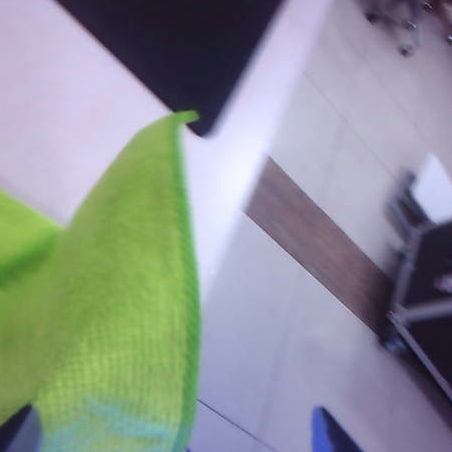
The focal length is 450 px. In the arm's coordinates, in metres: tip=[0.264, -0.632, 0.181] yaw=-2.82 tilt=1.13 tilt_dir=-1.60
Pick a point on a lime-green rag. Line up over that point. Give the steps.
Lime-green rag: pixel (19, 309)
Where the gripper would land: (109, 423)
Error right in the picture ≈ -0.009 m
Error up in the picture ≈ 0.052 m
Picture right, in the arm's axes = (cos(yaw), sin(yaw)) = (cos(-2.82), sin(-2.82)) = (-0.949, -0.316)
Picture up, in the arm's axes = (-sin(yaw), cos(yaw)) = (0.316, -0.949)
Move = error right × picture right + error up × picture up = -0.009 × (-0.949, -0.316) + 0.052 × (0.316, -0.949) = (0.025, -0.047) m
Target = tip + move = (0.264, -0.632) + (0.025, -0.047) = (0.289, -0.679) m
Length of the move = √(0.025² + (-0.047)²) = 0.053 m
Lined up before moving (within 0.02 m)? 0.053 ≥ 0.02, so no
